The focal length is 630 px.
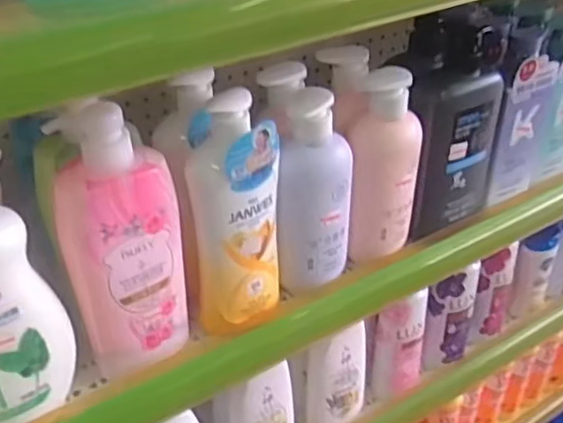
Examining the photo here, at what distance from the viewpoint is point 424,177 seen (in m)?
0.643

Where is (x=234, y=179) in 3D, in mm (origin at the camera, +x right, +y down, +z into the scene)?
(-37, -25, 491)

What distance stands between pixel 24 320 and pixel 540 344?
921mm

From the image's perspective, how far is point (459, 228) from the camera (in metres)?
0.702

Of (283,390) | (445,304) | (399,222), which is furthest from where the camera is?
(445,304)

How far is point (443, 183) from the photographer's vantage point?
0.654m

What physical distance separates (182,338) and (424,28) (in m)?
0.386

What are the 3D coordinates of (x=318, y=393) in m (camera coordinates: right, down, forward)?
(0.045, 0.220, 0.759)

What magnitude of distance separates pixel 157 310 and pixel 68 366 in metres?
0.084

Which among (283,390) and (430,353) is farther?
(430,353)

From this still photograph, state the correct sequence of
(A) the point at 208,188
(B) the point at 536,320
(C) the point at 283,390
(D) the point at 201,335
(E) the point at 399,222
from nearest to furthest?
1. (A) the point at 208,188
2. (D) the point at 201,335
3. (E) the point at 399,222
4. (C) the point at 283,390
5. (B) the point at 536,320

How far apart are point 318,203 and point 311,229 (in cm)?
2.7

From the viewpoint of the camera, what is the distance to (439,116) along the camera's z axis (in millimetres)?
636

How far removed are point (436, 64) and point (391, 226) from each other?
168mm

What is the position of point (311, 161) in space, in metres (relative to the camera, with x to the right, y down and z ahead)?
(0.026, -0.044, 0.547)

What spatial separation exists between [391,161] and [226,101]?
187mm

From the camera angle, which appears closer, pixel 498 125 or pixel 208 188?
pixel 208 188

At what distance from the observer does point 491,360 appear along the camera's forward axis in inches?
38.64

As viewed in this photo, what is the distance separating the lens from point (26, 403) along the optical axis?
1.565 ft

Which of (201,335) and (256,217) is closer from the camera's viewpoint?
(256,217)

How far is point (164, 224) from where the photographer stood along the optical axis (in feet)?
1.595

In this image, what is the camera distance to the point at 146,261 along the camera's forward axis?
49.0cm

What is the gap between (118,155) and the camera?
1.474ft
